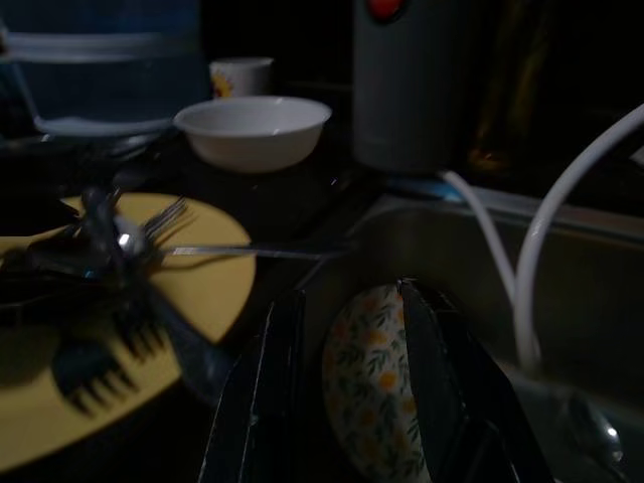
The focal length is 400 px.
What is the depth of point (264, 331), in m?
0.08
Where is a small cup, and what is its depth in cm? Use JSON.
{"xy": [237, 75], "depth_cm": 50.2}
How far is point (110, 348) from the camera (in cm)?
17.1
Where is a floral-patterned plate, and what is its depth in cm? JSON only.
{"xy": [369, 405], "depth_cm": 35.0}
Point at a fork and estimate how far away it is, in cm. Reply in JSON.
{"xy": [84, 364], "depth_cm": 16.4}
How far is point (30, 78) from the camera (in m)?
0.48
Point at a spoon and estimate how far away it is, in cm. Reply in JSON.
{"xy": [596, 435], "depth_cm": 36.8}
